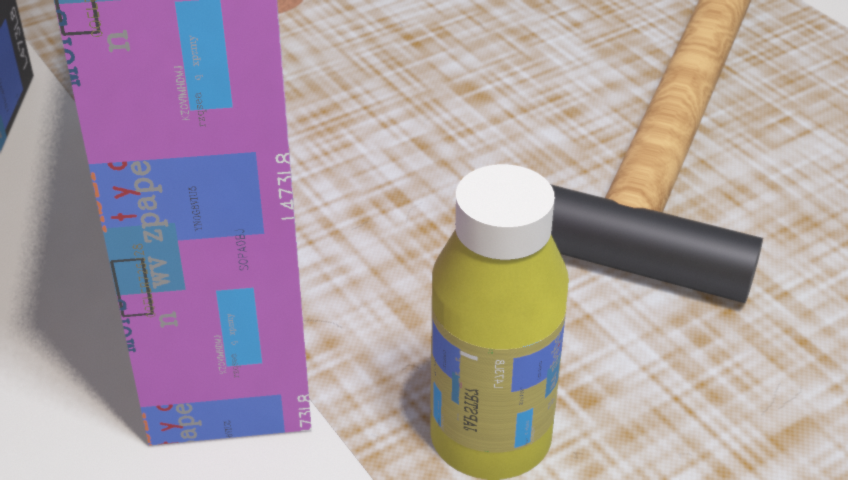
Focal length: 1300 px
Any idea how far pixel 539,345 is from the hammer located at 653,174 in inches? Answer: 6.1 inches
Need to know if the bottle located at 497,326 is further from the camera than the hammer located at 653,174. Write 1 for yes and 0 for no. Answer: 0
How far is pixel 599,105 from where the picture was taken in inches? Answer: 24.4 inches
